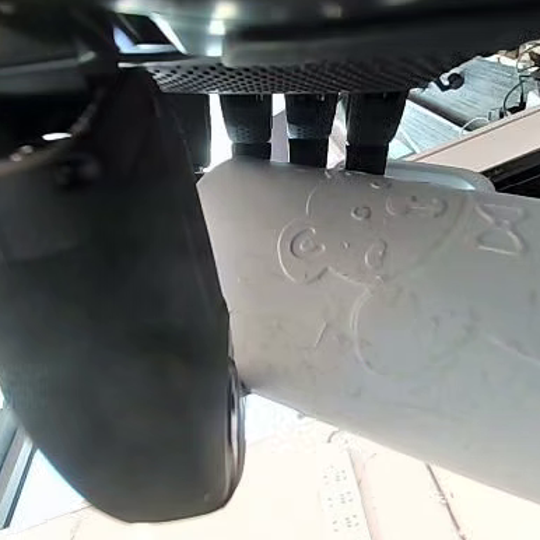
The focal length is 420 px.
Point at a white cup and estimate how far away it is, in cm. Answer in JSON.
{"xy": [452, 332], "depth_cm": 7.6}
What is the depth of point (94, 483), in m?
0.065
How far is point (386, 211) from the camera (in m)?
0.093
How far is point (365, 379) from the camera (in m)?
0.081
